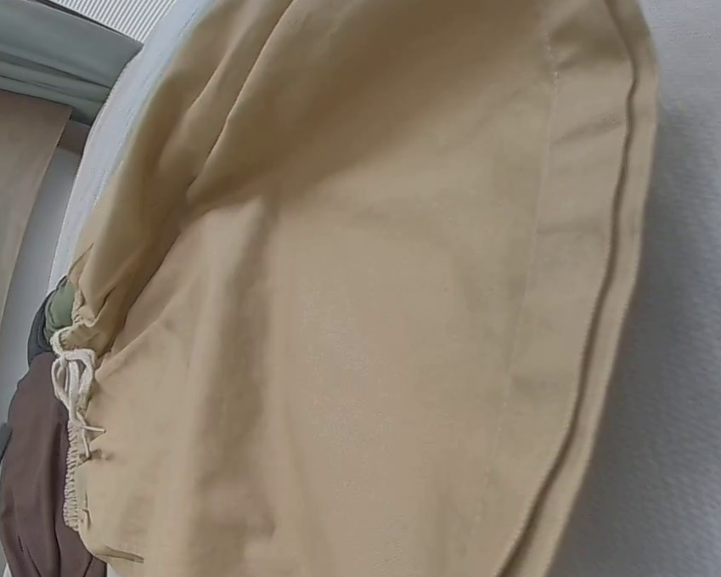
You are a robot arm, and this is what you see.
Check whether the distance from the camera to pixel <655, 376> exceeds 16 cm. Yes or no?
No
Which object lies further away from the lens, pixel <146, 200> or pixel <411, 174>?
Pixel <146, 200>
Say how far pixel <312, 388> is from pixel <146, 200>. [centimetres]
18 cm
